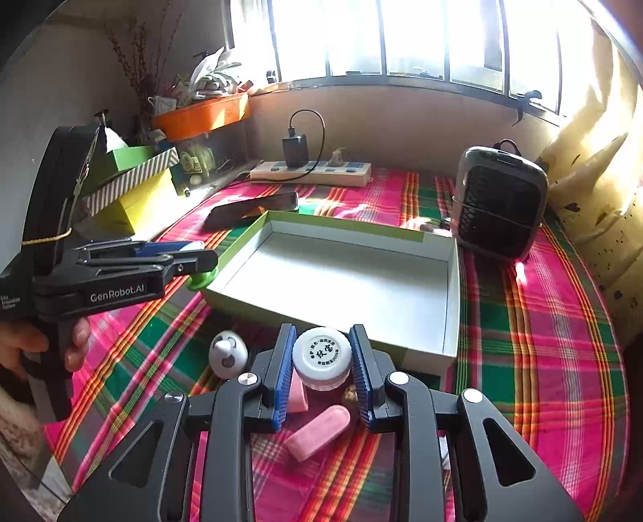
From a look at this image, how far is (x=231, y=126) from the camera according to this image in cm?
54.4

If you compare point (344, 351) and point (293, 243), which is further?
point (293, 243)

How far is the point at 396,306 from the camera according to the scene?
0.750ft

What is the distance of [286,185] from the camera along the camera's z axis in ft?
1.57

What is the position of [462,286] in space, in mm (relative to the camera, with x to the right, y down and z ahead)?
(156, 18, 239)

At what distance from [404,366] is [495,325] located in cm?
11.2

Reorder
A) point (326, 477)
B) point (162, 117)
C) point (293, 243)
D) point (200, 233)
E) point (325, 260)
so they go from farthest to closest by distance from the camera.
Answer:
point (162, 117) → point (200, 233) → point (293, 243) → point (325, 260) → point (326, 477)

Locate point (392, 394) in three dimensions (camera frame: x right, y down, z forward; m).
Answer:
(0.024, 0.040, 0.071)

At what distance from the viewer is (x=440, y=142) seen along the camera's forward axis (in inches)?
17.52

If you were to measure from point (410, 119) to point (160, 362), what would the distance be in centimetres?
60.7

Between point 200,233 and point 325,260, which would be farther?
point 200,233

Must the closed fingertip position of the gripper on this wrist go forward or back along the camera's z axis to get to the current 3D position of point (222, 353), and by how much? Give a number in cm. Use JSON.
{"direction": "forward", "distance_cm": 5.5}

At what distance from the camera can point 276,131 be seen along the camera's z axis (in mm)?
599

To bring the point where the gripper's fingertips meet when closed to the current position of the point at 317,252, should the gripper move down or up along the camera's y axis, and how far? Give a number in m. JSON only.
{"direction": "up", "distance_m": 0.058}

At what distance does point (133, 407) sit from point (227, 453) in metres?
0.21

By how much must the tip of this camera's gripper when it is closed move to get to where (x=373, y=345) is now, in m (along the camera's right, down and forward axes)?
(0.038, 0.018, 0.041)

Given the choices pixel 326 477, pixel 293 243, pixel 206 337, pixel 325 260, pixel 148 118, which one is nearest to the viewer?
pixel 326 477

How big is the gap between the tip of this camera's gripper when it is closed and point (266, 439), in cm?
9.9

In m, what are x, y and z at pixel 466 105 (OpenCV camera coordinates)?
(0.305, -0.342, 0.363)

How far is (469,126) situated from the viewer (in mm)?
389

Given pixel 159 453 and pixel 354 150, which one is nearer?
pixel 159 453

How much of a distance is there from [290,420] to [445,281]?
0.668ft

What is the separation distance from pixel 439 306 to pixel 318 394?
0.460ft

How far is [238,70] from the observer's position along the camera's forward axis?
44.6 cm

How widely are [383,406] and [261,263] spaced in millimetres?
250

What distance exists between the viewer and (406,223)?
13.12 inches

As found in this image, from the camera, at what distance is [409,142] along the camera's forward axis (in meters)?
0.48
